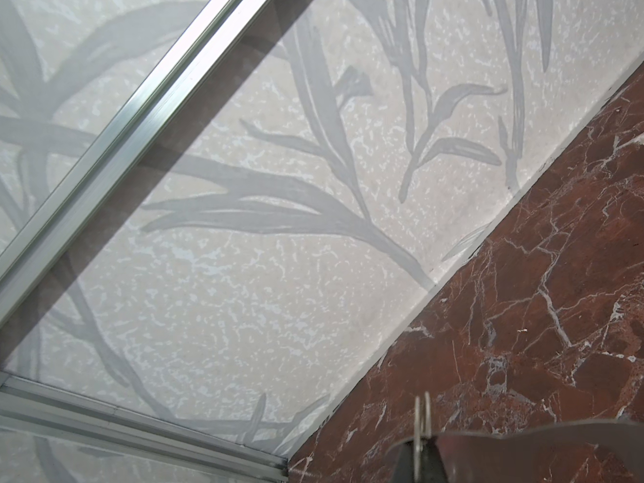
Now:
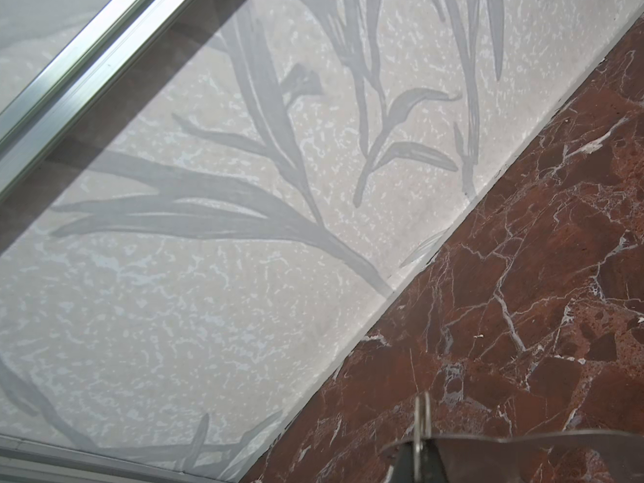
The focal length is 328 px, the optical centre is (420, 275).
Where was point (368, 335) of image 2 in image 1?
[411, 327]
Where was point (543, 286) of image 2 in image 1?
[590, 282]
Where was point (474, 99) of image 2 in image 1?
[520, 92]
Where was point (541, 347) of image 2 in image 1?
[588, 343]
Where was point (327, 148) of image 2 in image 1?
[375, 146]
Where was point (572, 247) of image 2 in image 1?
[623, 242]
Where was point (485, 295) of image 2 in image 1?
[529, 290]
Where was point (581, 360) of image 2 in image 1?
[631, 358]
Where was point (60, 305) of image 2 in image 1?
[147, 292]
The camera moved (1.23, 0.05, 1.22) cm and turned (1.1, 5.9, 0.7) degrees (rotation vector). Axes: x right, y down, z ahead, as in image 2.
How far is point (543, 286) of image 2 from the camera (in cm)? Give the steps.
Same point in image 1: (590, 282)
Lens distortion: small
Corrected for the turn = (590, 282) rotated by (-1.1, -5.9, -0.7) degrees = (549, 286)
Shift in x = 549 - 543 = 6 px, too small to triangulate
Depth ≈ 36.6 cm
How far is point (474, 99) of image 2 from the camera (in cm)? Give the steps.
Same point in image 1: (520, 92)
Lens distortion: small, but non-square pixels can throw off triangulation
Depth ≈ 48.8 cm
